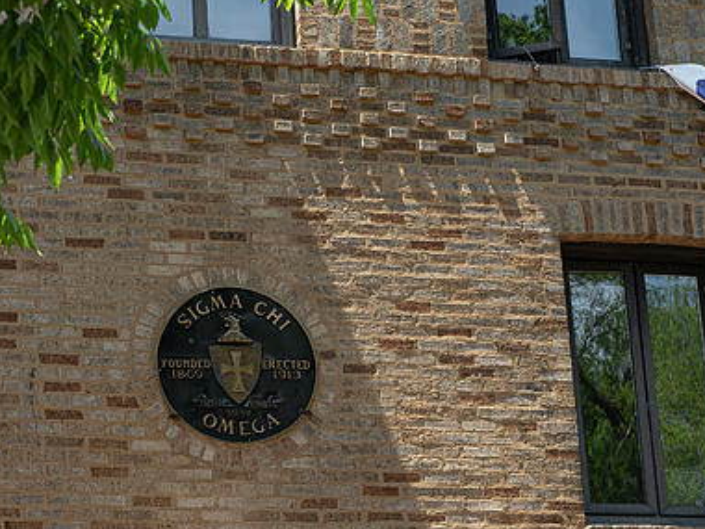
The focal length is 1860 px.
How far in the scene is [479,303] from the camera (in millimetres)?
11311

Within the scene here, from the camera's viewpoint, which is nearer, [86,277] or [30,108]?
[30,108]

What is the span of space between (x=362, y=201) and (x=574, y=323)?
1558 mm

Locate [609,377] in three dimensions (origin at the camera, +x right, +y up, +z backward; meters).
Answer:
(1.58, -0.70, -11.61)

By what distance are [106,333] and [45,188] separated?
3.12 feet

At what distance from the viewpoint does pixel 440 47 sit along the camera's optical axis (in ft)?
39.1

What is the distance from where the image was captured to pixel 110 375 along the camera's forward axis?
34.5 ft

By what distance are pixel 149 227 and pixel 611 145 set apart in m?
3.06

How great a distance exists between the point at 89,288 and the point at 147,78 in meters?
1.42

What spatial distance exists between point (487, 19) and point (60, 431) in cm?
406

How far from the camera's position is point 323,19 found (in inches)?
463

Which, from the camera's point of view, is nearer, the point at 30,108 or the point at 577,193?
the point at 30,108

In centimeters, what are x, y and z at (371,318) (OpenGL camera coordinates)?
(11, -32, -1110)

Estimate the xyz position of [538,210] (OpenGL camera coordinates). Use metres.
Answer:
(1.15, 0.33, -11.66)

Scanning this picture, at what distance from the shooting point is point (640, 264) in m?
12.0

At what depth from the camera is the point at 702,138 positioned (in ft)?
39.9

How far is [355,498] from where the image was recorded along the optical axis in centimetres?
1065

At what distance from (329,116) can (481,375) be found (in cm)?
185

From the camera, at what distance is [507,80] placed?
11900 millimetres

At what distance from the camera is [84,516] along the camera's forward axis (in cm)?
1017
